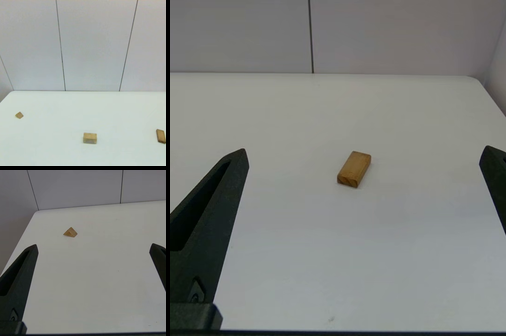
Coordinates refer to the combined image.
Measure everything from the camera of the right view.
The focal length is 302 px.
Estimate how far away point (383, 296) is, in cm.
26.6
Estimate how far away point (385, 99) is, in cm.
56.9
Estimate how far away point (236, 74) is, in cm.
66.3
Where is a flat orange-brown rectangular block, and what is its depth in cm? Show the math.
Location: (353, 168)
Opposite edges: (344, 163), (365, 174)
Apparent span = sqrt((365 - 344)**2 + (174 - 163)**2) = 24 px
Physical span ~ 3.0 cm
Distance from the camera = focal length * physical span / apparent span = 302 * 3.0 / 24 = 37.8 cm
